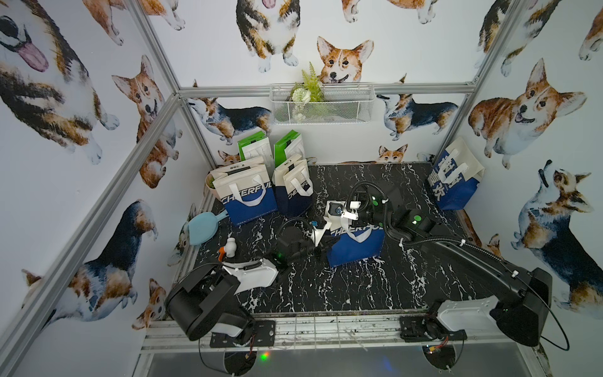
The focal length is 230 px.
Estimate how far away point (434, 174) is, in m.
1.09
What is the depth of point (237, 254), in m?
0.92
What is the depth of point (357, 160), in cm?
126.8
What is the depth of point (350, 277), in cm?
86.8
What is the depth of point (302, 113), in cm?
89.4
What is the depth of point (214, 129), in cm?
109.5
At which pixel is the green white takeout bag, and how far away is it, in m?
(256, 146), 0.966 m
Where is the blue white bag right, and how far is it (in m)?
(452, 172), 0.965 m
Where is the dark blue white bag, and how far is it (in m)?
(294, 192), 0.901 m
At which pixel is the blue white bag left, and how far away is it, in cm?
(245, 189), 90.4 cm
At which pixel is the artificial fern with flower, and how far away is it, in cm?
(301, 96), 84.3 cm
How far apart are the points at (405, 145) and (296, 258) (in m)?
0.83
